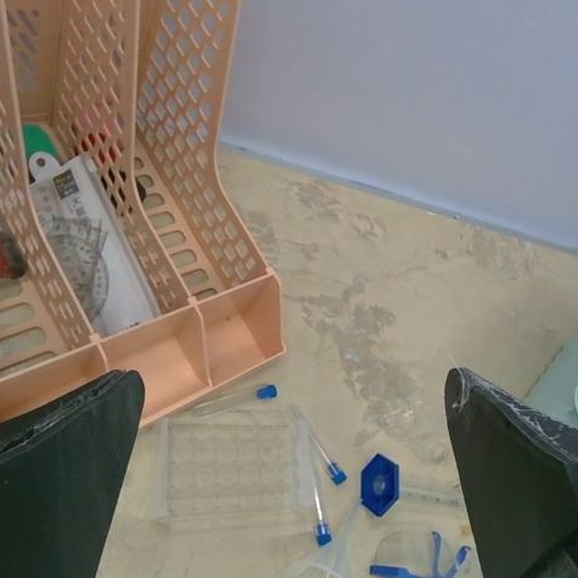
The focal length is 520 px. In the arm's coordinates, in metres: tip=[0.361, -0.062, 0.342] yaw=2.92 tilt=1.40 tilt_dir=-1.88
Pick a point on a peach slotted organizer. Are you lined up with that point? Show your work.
Peach slotted organizer: pixel (99, 69)
Going straight down, the gripper lands at: (110, 524)
Gap right in the picture ≈ -0.095 m
Gap up in the picture ≈ 0.300 m
Picture right, in the arm's axes = (cos(yaw), sin(yaw)) = (cos(2.92), sin(2.92)) = (-0.976, 0.220)
Picture up, in the arm's axes = (-sin(yaw), cos(yaw)) = (-0.220, -0.976)
Move = gap right × picture right + gap up × picture up = -0.095 × (-0.976, 0.220) + 0.300 × (-0.220, -0.976) = (0.027, -0.314) m
Target = tip + move = (0.361, -0.062) + (0.027, -0.314) = (0.388, -0.376) m
Distance to move = √(0.027² + (-0.314)²) = 0.315 m
Lined up (within 0.02 m)? 0.315 ≥ 0.02, so no
